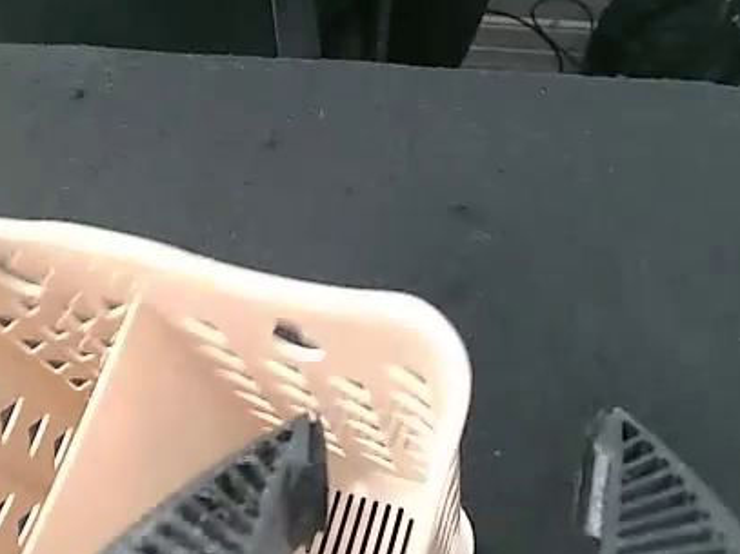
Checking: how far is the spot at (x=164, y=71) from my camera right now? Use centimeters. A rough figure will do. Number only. 46
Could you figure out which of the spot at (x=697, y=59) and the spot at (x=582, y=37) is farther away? spot at (x=582, y=37)
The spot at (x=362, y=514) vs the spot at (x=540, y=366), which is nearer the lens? spot at (x=362, y=514)
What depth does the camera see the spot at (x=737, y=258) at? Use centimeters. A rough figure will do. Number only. 35
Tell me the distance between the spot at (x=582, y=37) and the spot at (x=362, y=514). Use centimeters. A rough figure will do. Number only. 132
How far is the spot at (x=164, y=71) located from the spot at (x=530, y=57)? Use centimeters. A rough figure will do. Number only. 108
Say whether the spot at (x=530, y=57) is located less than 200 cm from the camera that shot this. yes
